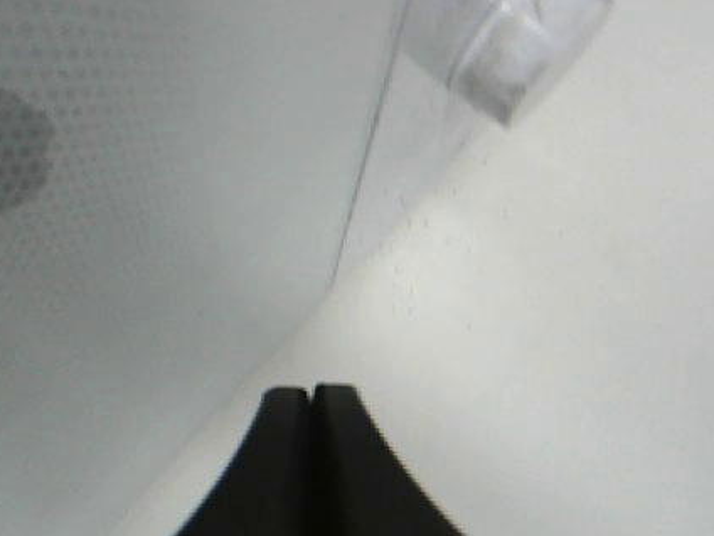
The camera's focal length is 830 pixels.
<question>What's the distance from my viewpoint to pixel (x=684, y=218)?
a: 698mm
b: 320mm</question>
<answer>b: 320mm</answer>
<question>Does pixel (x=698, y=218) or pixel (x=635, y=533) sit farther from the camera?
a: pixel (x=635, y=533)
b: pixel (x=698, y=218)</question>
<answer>b: pixel (x=698, y=218)</answer>
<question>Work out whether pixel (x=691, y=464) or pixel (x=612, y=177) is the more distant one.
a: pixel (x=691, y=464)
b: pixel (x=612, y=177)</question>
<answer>b: pixel (x=612, y=177)</answer>
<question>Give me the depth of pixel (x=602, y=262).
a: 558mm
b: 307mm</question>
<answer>b: 307mm</answer>
